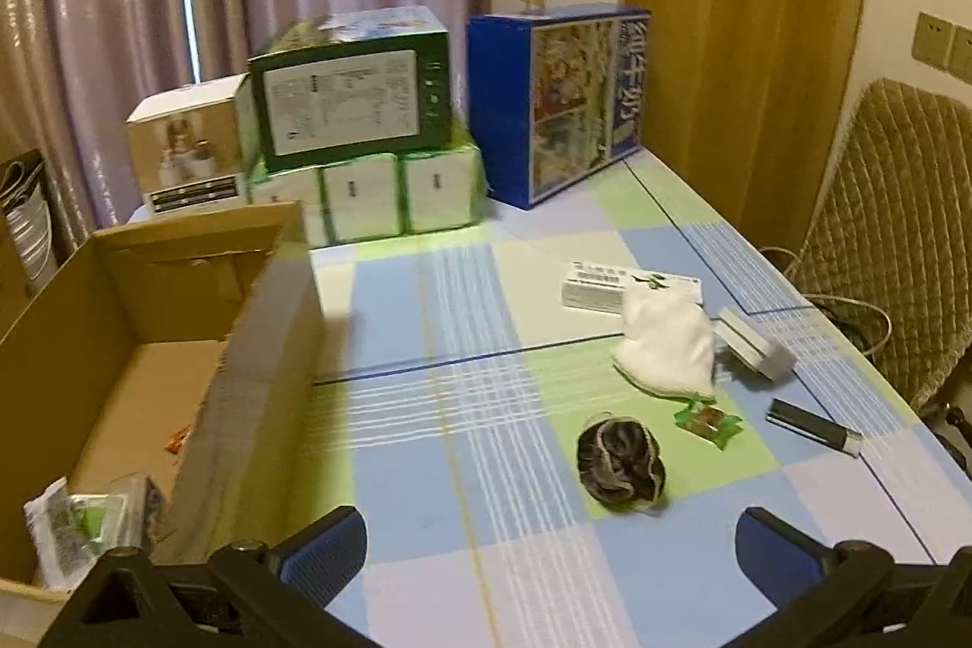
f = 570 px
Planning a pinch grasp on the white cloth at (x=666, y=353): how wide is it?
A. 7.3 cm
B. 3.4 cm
A.

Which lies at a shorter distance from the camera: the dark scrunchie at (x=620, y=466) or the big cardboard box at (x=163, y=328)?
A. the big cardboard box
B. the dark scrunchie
B.

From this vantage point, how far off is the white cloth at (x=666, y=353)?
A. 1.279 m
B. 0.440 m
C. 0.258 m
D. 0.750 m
B.

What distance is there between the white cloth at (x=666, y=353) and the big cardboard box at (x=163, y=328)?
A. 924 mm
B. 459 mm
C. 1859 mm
B.

